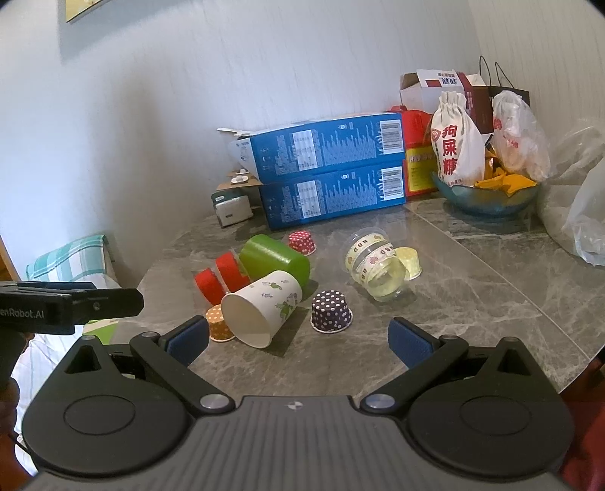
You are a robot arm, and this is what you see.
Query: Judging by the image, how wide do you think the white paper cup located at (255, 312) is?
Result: approximately 59 millimetres
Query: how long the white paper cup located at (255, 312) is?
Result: approximately 94 millimetres
